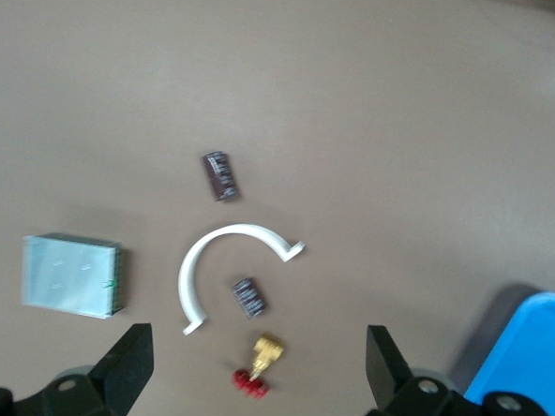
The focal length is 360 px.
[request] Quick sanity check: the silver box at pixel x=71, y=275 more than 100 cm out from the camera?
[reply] No
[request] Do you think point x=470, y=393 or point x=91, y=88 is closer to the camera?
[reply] point x=470, y=393
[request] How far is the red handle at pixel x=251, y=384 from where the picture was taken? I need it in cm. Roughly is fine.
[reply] 48
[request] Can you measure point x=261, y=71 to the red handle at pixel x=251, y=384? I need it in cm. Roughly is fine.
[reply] 41
